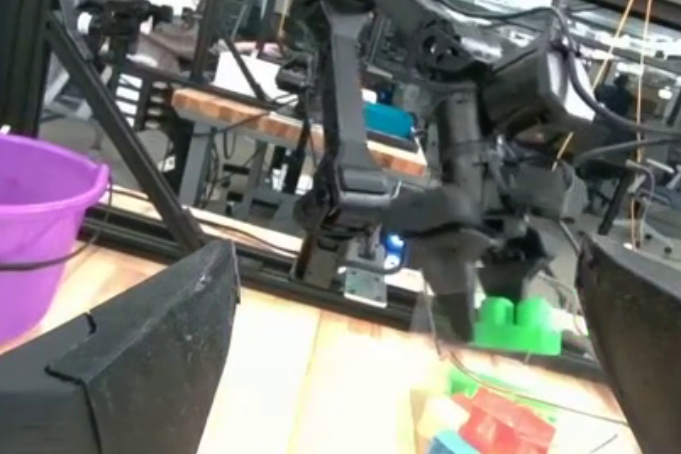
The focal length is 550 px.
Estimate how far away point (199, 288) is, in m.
0.085
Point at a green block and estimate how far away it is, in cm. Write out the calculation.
Location: (514, 329)
Endpoints: (516, 350), (521, 302)
Apparent size = √((521 - 516)² + (350 - 302)²) = 48 px
True size ≈ 3.9 cm
Distance from the camera = focal length · true size / apparent size = 550 · 3.9 / 48 = 44.7 cm
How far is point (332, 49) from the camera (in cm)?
63.9
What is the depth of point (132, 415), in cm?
6.7
